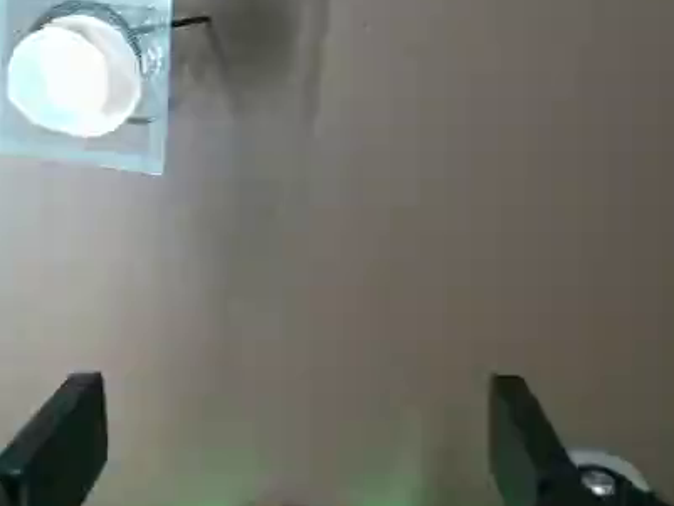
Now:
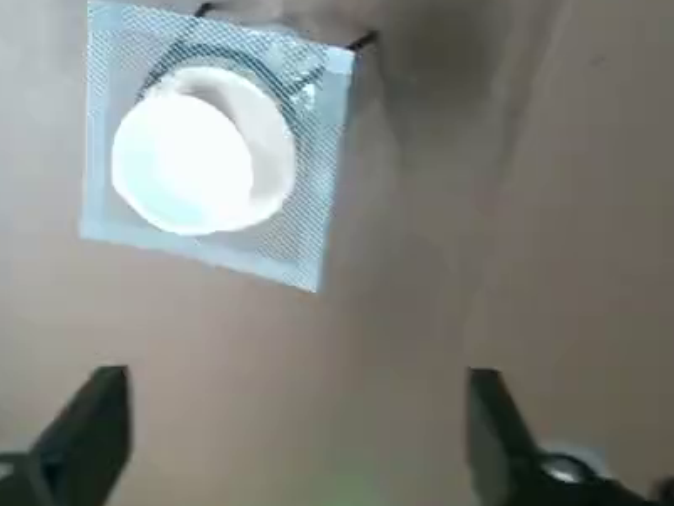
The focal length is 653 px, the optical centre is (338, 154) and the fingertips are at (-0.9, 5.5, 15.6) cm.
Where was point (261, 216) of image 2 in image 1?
[118, 122]
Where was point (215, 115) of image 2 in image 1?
[85, 43]
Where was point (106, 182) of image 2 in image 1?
[3, 100]
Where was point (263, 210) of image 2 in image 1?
[120, 118]
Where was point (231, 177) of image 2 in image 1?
[96, 89]
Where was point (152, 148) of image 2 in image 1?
[38, 69]
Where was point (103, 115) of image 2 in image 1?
[0, 50]
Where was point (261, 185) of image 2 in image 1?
[118, 98]
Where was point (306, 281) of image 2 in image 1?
[155, 169]
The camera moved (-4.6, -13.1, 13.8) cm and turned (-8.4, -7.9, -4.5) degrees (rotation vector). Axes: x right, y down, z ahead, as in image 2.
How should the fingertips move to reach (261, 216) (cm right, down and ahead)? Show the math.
Match in image 1: (118, 122)
Lens distortion: small
Corrected for the turn = (118, 122) rotated by (8.4, 7.9, 4.5) degrees = (218, 14)
Disparity in y = 14 - 216 = -202 px
Pixels from centre = 14 - 154 = -140 px
Depth = (focal length × move down - pixels from centre × move ahead) / disparity = (653 × (-13.1) - (-140) × 13.8) / (-202) = (-8554.3 - (-1932)) / (-202) = -6622.3 / (-202) = 32.8 cm
Right of the camera = (x - centre x) × depth / focal length = (261 - 338) × 32.8 / 653 = -3.9 cm
Down from the camera = (y - centre y) × depth / focal length = (216 - 154) × 32.8 / 653 = 3.1 cm
From the fingertips = (right, down, depth) - fingertips = (-3.9, 3.1, 32.8) - (-0.9, 5.5, 15.6) = (-3.0, -2.4, 17.2) cm
Between the fingers? no
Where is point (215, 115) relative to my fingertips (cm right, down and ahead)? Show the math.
Match in image 1: (85, 43)
Lens distortion: small
Corrected for the turn = (85, 43) rotated by (8.4, 7.9, 4.5) degrees = (190, -68)
Disparity in y = -68 - 115 = -183 px
Pixels from centre = -68 - 154 = -222 px
Depth = (focal length × move down - pixels from centre × move ahead) / disparity = (653 × (-13.1) - (-222) × 13.8) / (-183) = (-8554.3 - (-3063.6)) / (-183) = -5490.7 / (-183) = 30.0 cm
Right of the camera = (x - centre x) × depth / focal length = (215 - 338) × 30.0 / 653 = -5.7 cm
Down from the camera = (y - centre y) × depth / focal length = (115 - 154) × 30.0 / 653 = -1.8 cm
From the fingertips = (right, down, depth) - fingertips = (-5.7, -1.8, 30.0) - (-0.9, 5.5, 15.6) = (-4.8, -7.3, 14.4) cm
Between the fingers? no
